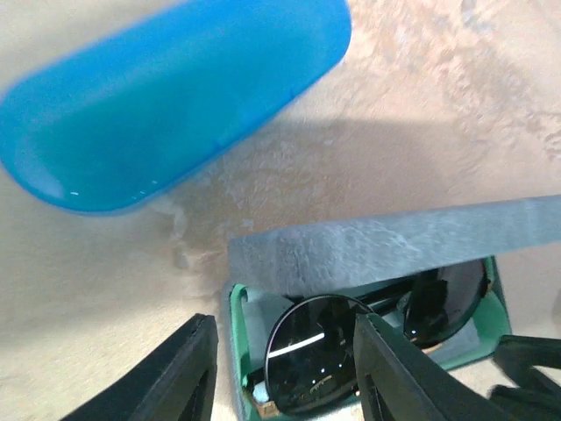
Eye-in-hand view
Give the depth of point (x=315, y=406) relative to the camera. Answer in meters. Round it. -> That's 0.14 meters.
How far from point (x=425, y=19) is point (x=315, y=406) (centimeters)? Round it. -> It's about 25 centimeters.
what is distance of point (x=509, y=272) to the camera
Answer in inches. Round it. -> Estimated at 9 inches.
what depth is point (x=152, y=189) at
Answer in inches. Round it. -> I'd say 5 inches.
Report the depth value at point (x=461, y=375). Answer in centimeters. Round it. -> Looks like 20 centimeters.
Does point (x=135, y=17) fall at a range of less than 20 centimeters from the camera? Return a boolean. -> true
